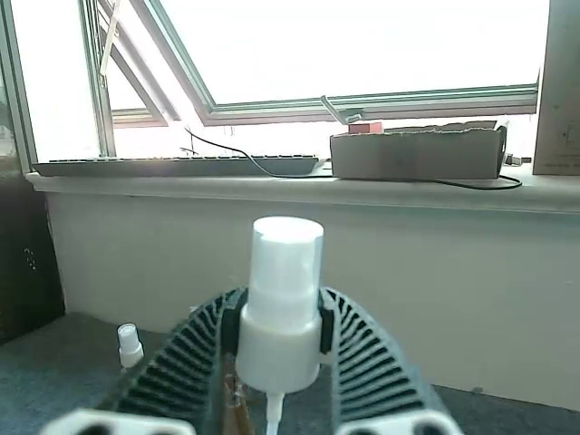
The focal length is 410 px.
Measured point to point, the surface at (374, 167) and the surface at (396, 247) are 10.4 cm apart.
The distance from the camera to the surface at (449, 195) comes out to 42.7 cm.
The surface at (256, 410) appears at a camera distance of 48.7 cm.
